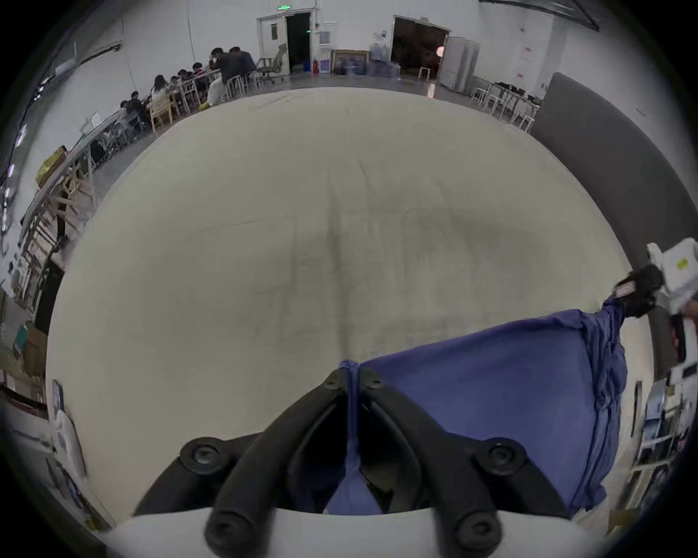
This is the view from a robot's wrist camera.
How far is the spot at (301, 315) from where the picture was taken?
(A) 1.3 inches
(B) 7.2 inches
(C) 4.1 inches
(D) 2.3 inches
B
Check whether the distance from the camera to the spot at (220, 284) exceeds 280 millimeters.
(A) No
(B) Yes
A
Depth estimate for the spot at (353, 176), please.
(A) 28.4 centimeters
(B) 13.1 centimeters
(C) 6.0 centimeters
A
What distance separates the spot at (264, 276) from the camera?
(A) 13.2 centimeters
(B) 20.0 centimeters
B
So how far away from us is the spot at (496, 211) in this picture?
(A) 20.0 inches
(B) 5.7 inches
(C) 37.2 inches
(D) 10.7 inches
D
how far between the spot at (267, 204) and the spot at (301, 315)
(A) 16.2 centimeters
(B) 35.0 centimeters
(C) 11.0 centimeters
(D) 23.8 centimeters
A
